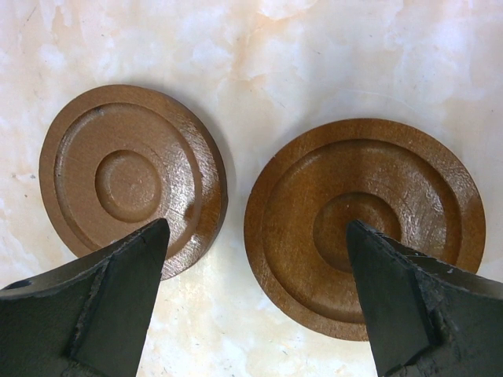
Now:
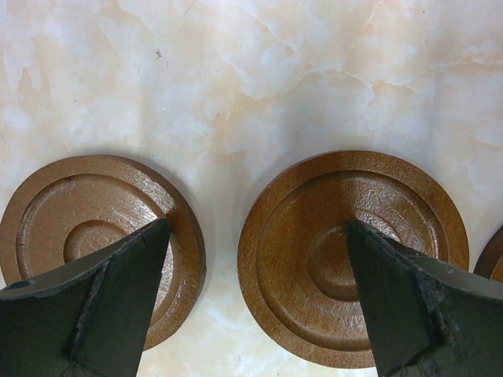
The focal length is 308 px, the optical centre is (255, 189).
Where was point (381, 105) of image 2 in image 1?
[410, 15]
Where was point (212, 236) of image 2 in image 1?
[233, 165]
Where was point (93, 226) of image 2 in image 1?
[121, 157]
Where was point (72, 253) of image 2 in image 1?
[103, 184]
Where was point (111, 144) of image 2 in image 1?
[137, 77]
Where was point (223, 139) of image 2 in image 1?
[243, 64]
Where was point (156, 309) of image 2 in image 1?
[179, 238]
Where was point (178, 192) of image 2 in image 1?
[199, 120]
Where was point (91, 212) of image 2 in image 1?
[119, 142]
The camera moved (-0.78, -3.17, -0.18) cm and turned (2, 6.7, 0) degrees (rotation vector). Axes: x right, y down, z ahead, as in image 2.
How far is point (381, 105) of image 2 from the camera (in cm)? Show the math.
Match in image 1: (410, 15)
Lens distortion: small
Without the rotation = (410, 15) rotated by (-2, -6.7, 0) degrees = (365, 37)
Disparity in y = 37 - 105 = -68 px
Pixels from centre = 37 - 189 = -152 px
Depth = (focal length * move down - pixels from centre * move ahead) / disparity = (308 * (-3.17) - (-152) * (-0.18)) / (-68) = (-976.36 - 27.36) / (-68) = -1003.72 / (-68) = 14.8 cm
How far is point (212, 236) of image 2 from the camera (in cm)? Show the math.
Match in image 1: (233, 165)
Lens distortion: small
Without the rotation = (233, 165) rotated by (-2, -6.7, 0) degrees = (196, 176)
Disparity in y = 176 - 236 = -60 px
Pixels from centre = 176 - 189 = -13 px
Depth = (focal length * move down - pixels from centre * move ahead) / disparity = (308 * (-3.17) - (-13) * (-0.18)) / (-60) = (-976.36 - 2.34) / (-60) = -978.7 / (-60) = 16.3 cm
